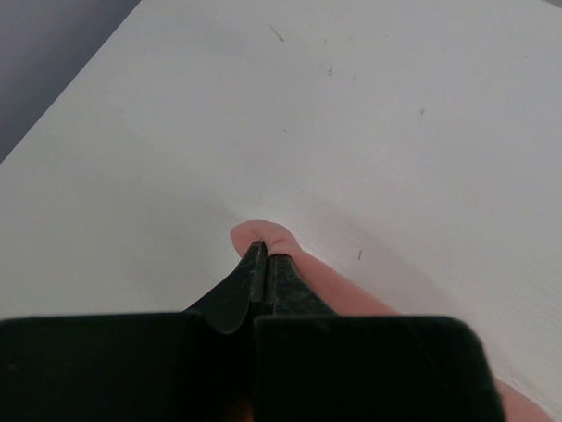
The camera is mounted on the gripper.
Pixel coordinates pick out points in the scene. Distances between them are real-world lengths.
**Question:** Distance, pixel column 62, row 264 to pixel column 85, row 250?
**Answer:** Roughly 0.020m.

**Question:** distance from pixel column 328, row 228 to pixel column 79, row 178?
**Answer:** Roughly 0.199m.

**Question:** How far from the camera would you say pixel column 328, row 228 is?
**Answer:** Roughly 0.252m.

